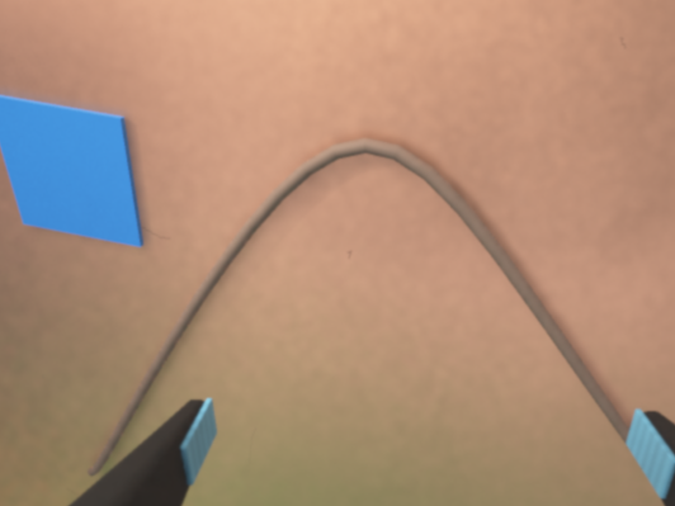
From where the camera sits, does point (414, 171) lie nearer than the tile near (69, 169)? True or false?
True
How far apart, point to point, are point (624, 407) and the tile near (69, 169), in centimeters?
23.4
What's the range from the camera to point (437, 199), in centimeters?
16.3
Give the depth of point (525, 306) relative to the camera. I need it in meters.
0.174
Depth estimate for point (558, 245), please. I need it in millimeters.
160
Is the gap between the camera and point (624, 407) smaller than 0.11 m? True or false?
False
